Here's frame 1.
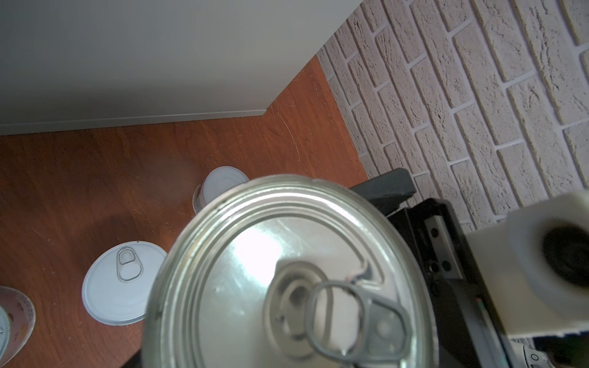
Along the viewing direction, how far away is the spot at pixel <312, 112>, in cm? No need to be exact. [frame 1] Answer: 56 cm
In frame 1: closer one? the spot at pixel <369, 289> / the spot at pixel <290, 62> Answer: the spot at pixel <369, 289>
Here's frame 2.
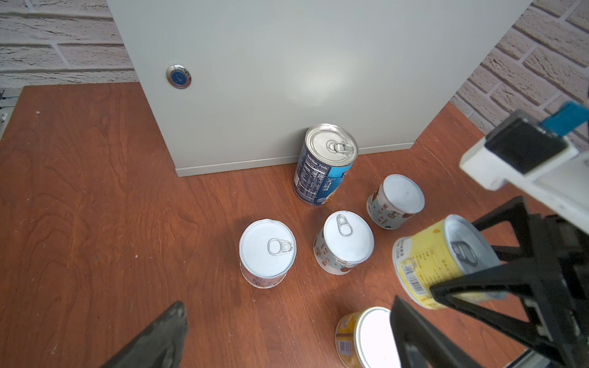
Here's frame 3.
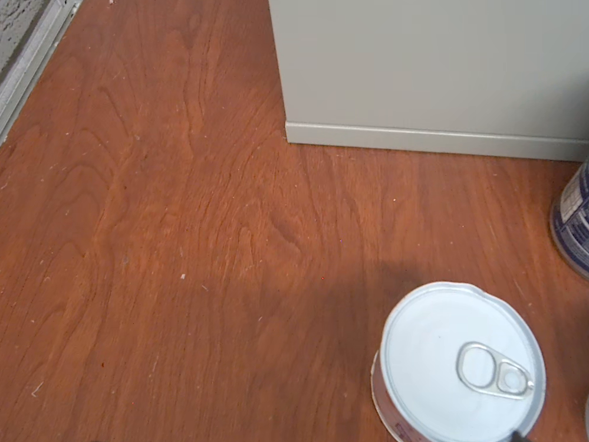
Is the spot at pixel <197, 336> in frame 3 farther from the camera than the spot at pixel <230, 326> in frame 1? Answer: yes
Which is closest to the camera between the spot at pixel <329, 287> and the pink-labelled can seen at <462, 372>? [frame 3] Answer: the pink-labelled can seen at <462, 372>
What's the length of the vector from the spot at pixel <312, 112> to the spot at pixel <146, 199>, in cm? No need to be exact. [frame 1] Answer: 43 cm
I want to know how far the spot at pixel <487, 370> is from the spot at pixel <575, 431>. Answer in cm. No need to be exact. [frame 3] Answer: 9 cm
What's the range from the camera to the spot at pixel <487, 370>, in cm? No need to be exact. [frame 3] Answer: 18 cm
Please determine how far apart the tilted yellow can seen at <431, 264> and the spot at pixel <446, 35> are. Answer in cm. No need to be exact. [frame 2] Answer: 31 cm
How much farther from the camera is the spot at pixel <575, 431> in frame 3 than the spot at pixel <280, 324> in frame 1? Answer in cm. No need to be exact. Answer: 15 cm
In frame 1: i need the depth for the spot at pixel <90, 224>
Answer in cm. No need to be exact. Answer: 25 cm
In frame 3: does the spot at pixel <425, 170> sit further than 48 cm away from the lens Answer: no
